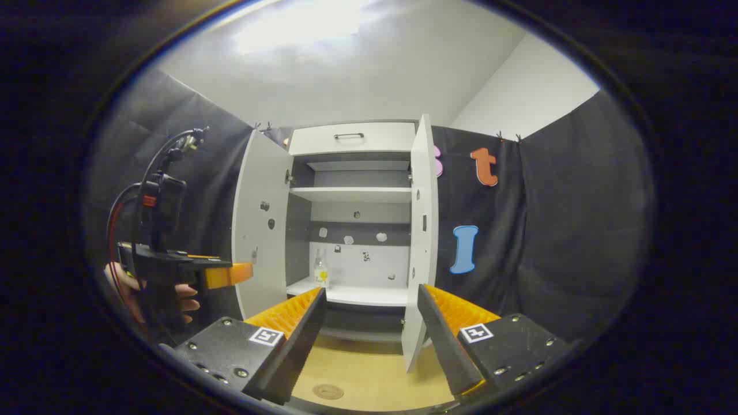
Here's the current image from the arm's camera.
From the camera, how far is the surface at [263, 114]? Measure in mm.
2086
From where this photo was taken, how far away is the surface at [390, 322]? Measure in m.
0.83
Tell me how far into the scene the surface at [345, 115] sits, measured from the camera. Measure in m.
2.43
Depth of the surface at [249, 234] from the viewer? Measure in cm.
44
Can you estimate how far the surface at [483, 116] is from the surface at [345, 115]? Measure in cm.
193
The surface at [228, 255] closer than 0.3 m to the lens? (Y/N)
N
